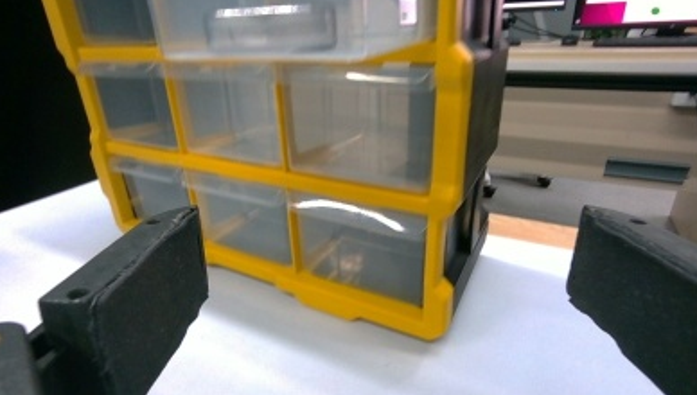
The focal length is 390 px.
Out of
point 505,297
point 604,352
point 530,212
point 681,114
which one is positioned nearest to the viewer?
point 604,352

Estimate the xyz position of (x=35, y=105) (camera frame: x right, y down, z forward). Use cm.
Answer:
(-101.4, -30.0, 126.0)

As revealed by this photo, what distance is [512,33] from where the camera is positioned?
5.587ft

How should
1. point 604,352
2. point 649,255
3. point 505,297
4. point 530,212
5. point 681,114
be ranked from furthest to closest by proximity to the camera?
point 530,212, point 681,114, point 505,297, point 604,352, point 649,255

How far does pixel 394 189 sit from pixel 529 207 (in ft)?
5.617

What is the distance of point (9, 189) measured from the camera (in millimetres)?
1257

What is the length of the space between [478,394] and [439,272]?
8.1 cm

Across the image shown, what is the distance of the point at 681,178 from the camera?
3.972 feet

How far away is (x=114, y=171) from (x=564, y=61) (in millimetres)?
1232

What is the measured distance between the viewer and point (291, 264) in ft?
1.142

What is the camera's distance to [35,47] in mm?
1221

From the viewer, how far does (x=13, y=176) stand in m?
1.255

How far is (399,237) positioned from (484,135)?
97 mm

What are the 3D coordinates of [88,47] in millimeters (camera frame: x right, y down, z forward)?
(-252, -146, 377)

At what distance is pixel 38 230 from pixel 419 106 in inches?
20.04

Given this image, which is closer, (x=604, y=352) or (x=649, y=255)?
(x=649, y=255)

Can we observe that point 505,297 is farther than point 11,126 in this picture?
No

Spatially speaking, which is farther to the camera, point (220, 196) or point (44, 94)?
point (44, 94)

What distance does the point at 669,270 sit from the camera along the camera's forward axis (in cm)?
6.7

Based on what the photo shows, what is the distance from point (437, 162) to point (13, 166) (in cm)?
151.7

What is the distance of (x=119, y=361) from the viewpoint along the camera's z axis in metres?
0.064

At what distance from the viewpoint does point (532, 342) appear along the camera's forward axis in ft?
0.951

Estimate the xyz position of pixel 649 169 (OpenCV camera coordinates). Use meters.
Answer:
(0.973, -0.090, 1.244)
